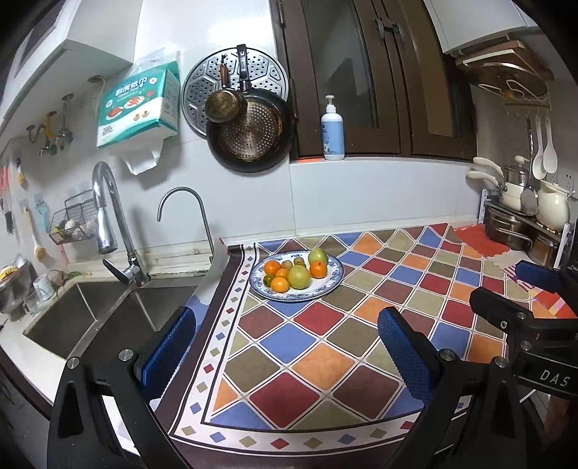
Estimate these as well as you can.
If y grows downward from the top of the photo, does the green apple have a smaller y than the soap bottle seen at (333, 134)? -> No
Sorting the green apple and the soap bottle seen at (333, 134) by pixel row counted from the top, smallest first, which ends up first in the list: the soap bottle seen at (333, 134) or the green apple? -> The soap bottle
